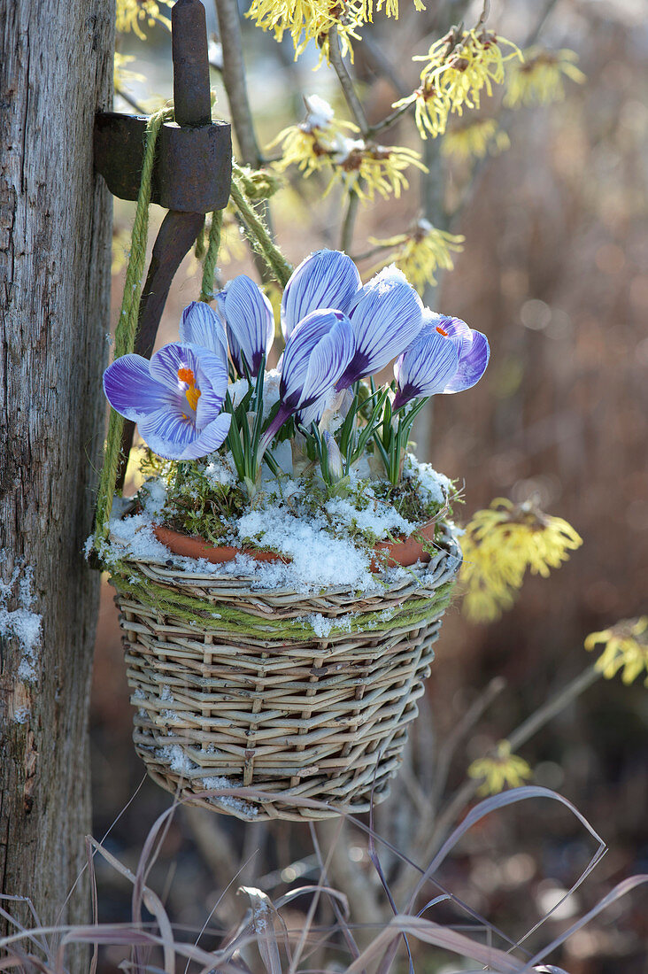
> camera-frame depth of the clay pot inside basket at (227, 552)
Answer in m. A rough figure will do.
The clay pot inside basket at (227, 552) has a depth from the camera of 0.52 m.
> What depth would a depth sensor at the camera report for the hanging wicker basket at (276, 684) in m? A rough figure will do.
Judging by eye, the hanging wicker basket at (276, 684) is 0.53 m from the camera.
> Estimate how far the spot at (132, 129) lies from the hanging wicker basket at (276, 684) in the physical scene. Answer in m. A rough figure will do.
The straight-line distance between the hanging wicker basket at (276, 684) and the spot at (132, 129) is 0.28 m.
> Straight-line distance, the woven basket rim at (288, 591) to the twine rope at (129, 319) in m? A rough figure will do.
The 3D distance between the woven basket rim at (288, 591) and the twine rope at (129, 319) comes to 0.15 m.
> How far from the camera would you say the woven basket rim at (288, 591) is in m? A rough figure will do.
In this image, the depth of the woven basket rim at (288, 591) is roughly 0.51 m.
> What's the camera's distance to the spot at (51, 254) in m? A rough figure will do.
The spot at (51, 254) appears at a camera distance of 0.56 m.
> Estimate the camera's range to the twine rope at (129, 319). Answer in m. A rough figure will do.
The camera is separated from the twine rope at (129, 319) by 0.54 m.
